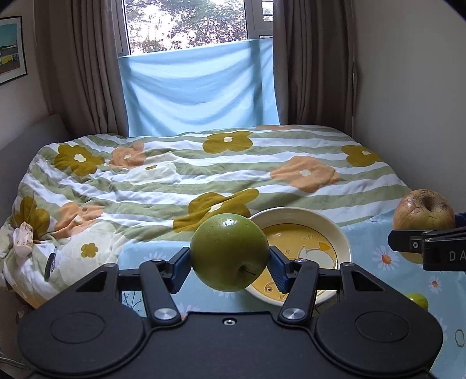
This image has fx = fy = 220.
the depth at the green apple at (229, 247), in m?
0.123 m

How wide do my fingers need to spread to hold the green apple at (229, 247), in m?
0.049 m

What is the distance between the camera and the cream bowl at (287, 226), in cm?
40.1 cm

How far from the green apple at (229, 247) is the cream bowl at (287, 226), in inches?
11.8 in

